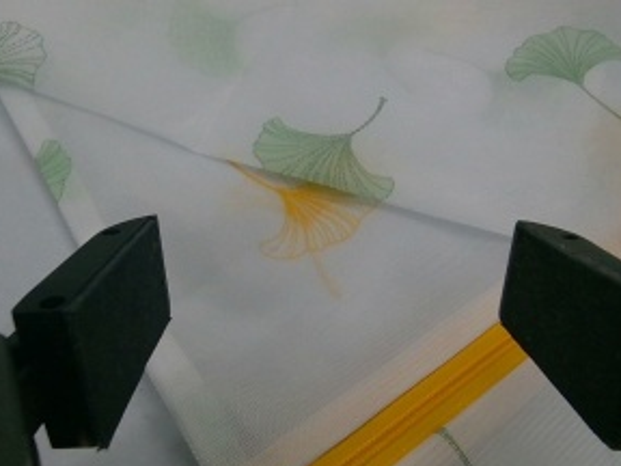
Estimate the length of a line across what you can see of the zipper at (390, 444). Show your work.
True span ≈ 1.2 cm
Endpoints: (371, 419), (401, 458)
Span in the image = √((401 − 371)² + (458 − 419)²) = 49 px
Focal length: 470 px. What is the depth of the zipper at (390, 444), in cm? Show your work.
Depth = focal length × true span / span in the image = 470 × 1.2 / 49 = 11.5 cm
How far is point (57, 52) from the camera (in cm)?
20.9
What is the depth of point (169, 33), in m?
0.22
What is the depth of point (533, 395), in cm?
13.0
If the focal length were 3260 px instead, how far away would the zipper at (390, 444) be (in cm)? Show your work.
Depth = focal length × true span / span in the image = 3260 × 1.2 / 49 = 79.8 cm
